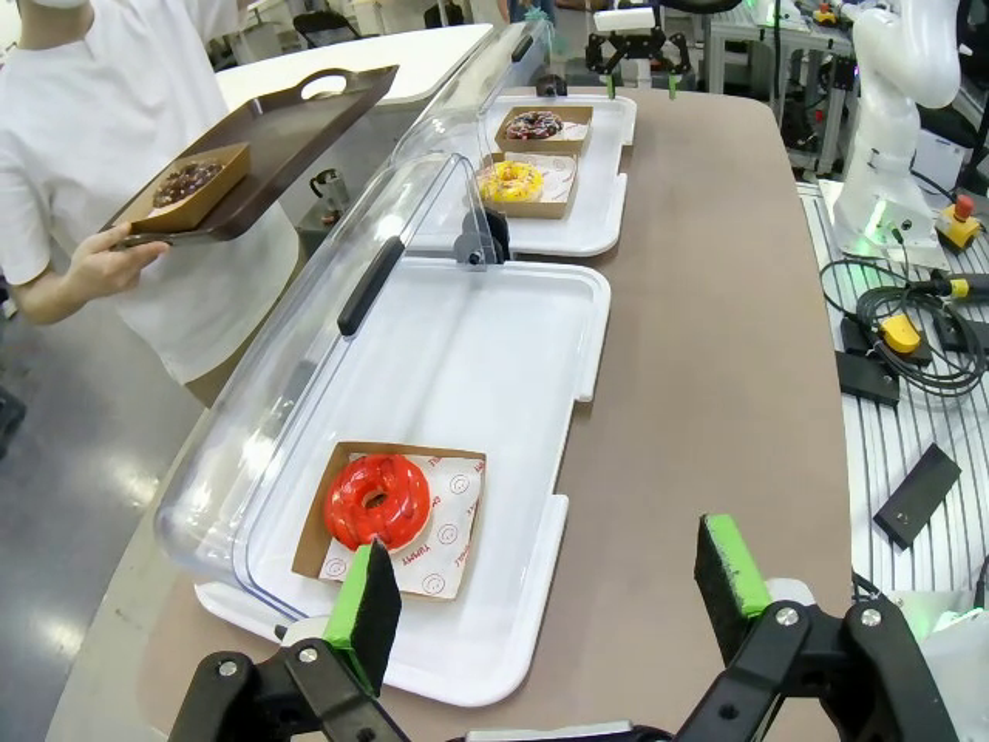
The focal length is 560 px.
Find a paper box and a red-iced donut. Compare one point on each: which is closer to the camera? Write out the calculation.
Paper box: at (575, 116), depth ≈ 87.1 cm
Red-iced donut: at (379, 495), depth ≈ 45.7 cm
Depths: 45.7 < 87.1
Closer: red-iced donut
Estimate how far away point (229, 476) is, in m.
0.319
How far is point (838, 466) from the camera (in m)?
0.440
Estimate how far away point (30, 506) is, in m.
1.606
